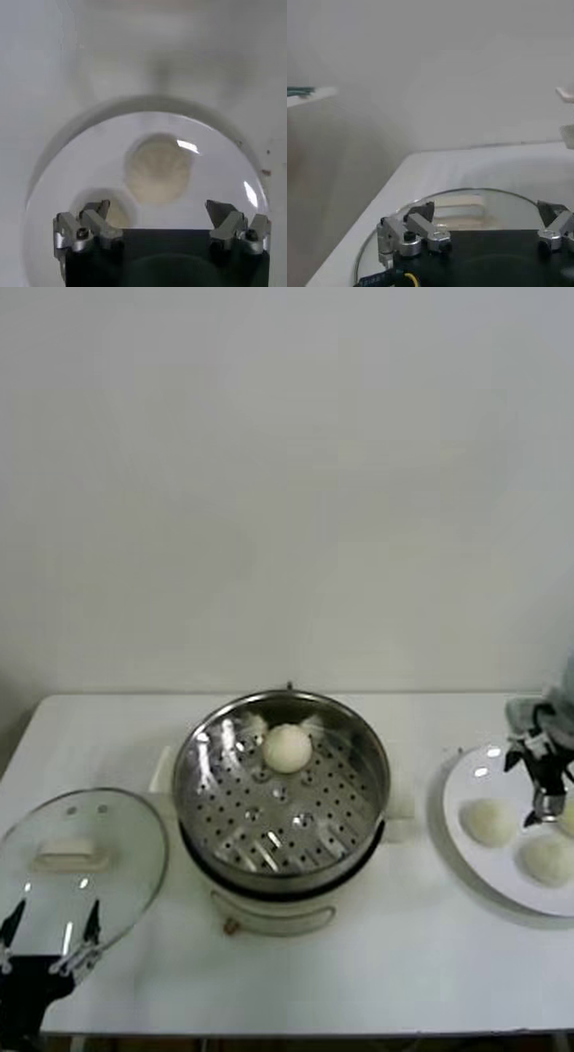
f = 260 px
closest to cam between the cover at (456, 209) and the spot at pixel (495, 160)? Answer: The cover at (456, 209).
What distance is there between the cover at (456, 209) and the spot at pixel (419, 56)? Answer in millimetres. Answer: 454 mm.
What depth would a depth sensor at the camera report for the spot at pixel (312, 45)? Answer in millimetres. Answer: 714 mm.
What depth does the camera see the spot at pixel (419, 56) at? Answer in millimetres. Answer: 662 mm.
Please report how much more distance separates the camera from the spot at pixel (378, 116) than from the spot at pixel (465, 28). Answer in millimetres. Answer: 127 mm.
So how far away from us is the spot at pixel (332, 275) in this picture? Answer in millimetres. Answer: 357 mm.
